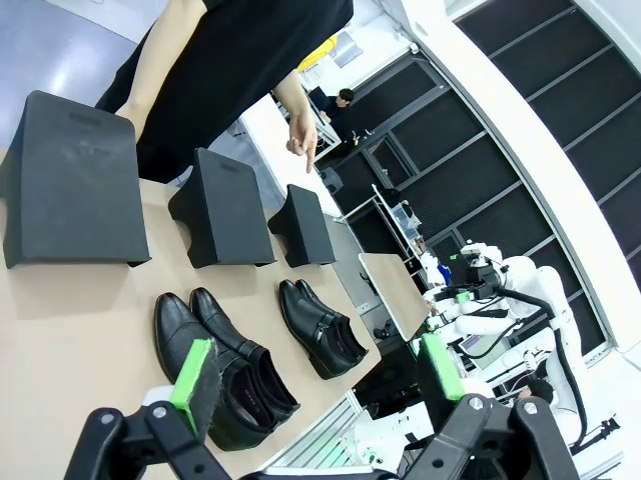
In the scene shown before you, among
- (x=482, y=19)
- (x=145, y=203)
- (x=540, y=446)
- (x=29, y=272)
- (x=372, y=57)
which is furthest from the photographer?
(x=372, y=57)

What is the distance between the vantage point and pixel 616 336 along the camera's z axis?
9.866ft

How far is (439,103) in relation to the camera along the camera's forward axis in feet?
14.691

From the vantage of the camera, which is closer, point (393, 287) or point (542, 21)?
point (393, 287)

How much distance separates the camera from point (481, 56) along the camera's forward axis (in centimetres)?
386.8

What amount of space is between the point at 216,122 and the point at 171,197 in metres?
0.235

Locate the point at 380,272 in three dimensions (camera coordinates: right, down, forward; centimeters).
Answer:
(37.6, 16.7, 223.4)

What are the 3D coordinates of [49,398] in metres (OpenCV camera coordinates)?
(-0.312, 0.177, 0.310)

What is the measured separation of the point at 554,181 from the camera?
3.510 meters

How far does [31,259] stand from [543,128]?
4590 millimetres

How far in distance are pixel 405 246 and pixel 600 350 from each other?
2.795m

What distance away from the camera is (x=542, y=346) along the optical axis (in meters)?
2.519

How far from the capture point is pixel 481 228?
4292 millimetres

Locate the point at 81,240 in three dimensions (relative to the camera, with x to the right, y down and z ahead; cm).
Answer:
(-31.0, -0.7, 40.4)

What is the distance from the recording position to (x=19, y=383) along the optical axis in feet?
0.934

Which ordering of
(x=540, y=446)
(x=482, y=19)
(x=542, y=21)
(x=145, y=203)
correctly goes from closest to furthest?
(x=540, y=446), (x=145, y=203), (x=542, y=21), (x=482, y=19)

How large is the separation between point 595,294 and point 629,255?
62.0 centimetres

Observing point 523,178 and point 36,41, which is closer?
point 36,41

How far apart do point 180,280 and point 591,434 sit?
0.880m

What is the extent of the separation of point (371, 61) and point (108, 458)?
17.134 feet

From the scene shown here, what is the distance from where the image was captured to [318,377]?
830mm

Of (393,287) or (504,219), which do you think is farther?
(504,219)

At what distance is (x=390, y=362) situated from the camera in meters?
2.050
